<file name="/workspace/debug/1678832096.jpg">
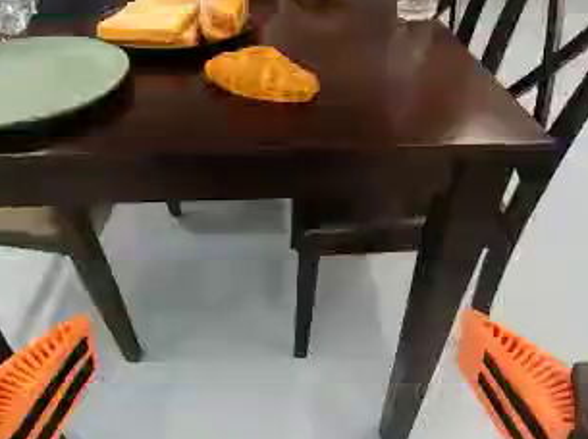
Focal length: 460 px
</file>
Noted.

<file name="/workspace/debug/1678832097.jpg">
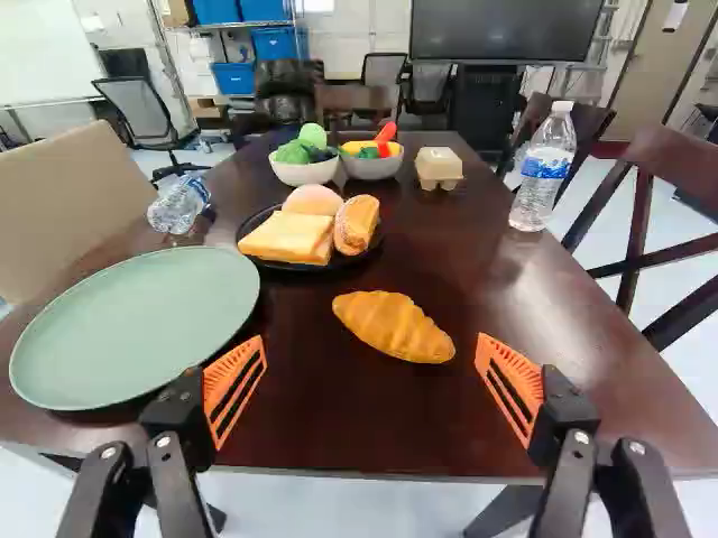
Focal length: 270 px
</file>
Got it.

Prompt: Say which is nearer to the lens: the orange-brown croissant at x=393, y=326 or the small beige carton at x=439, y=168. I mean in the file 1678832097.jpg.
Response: the orange-brown croissant

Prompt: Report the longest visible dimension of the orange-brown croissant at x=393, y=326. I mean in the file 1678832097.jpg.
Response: 13.8 cm

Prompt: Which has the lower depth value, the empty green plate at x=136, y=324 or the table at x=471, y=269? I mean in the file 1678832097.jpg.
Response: the empty green plate

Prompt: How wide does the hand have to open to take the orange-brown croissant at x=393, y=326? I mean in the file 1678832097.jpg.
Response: 6.3 cm

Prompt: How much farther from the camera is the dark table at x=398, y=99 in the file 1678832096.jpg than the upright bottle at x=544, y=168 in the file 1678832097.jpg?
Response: 11.3 cm

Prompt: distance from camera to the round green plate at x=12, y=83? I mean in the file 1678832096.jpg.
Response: 55.1 cm

